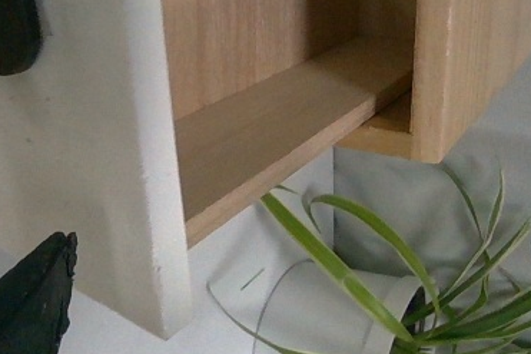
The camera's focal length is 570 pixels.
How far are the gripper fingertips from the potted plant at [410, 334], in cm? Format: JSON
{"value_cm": 42.5}
